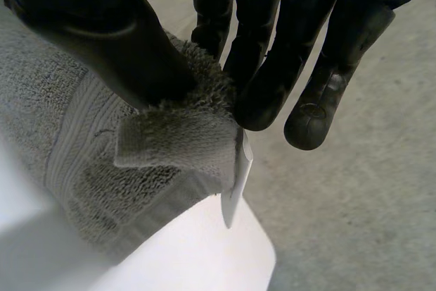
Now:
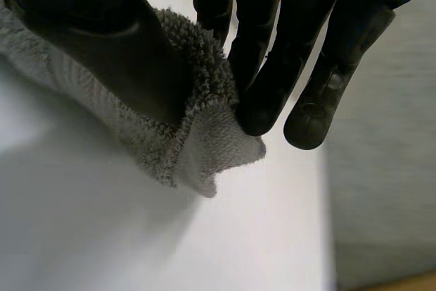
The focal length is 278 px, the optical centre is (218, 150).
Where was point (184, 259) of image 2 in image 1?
out of view
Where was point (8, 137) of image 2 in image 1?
out of view
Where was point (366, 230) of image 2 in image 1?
out of view
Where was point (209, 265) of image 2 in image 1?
out of view
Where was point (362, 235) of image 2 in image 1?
out of view
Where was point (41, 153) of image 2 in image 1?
out of view
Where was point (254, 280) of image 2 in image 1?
out of view
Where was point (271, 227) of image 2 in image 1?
out of view
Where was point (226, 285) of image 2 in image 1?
out of view
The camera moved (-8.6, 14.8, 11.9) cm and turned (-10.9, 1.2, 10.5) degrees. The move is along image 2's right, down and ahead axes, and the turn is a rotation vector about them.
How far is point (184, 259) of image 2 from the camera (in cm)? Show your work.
Match in image 1: out of view, so can't triangulate
Depth by eye ≈ 20.0 cm
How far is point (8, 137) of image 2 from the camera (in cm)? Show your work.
Match in image 1: out of view, so can't triangulate
Depth by eye ≈ 14.5 cm
